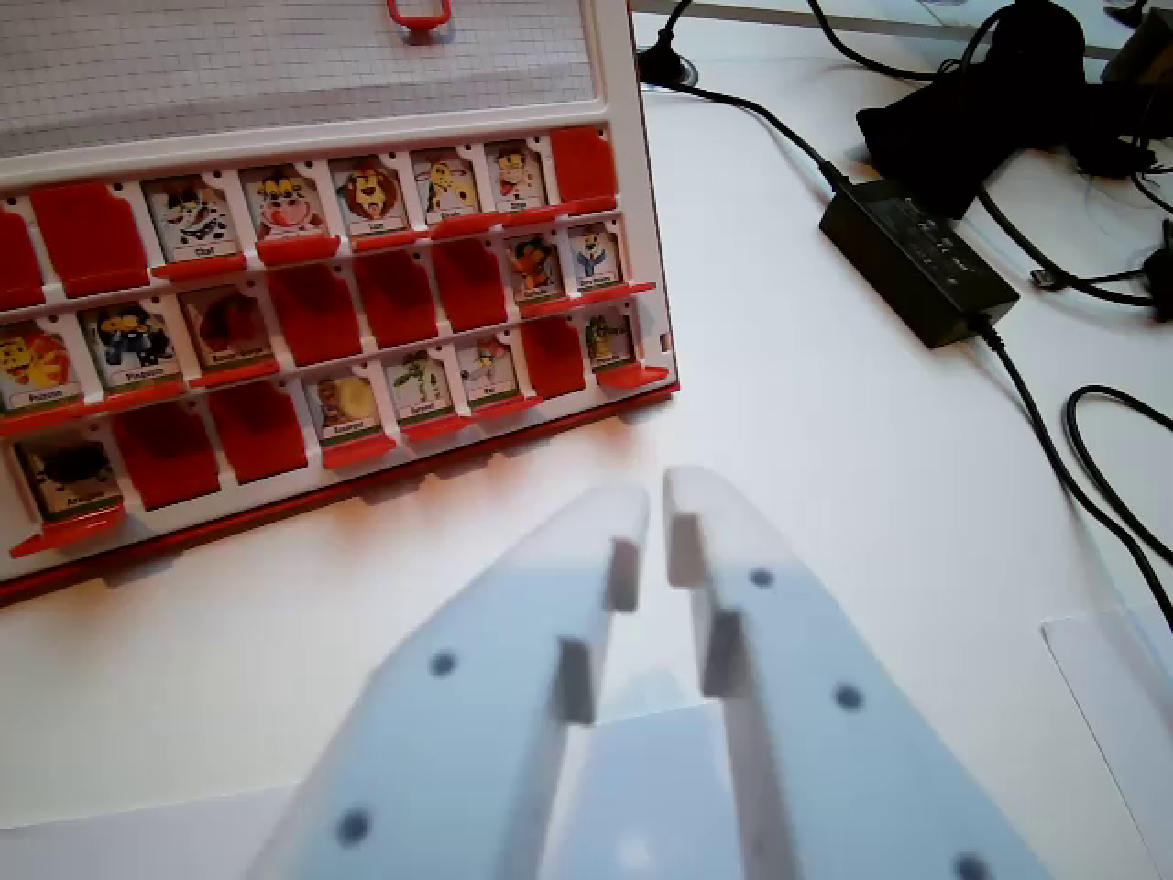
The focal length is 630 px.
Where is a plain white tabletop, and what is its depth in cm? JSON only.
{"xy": [862, 459], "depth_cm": 33.1}
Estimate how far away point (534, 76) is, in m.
0.270
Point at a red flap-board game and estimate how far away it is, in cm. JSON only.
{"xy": [330, 294], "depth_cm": 25.0}
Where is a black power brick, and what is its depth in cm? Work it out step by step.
Pixel: (915, 255)
Edge pixels: (839, 187), (979, 327)
Size in pixels = sqrt((979 - 839)**2 + (327 - 187)**2) = 198 px
Real size ~ 12.4 cm
Depth = focal length * real size / size in pixels = 630 * 12.4 / 198 = 39.5 cm
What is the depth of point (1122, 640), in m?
0.296
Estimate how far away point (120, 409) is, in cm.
22.3
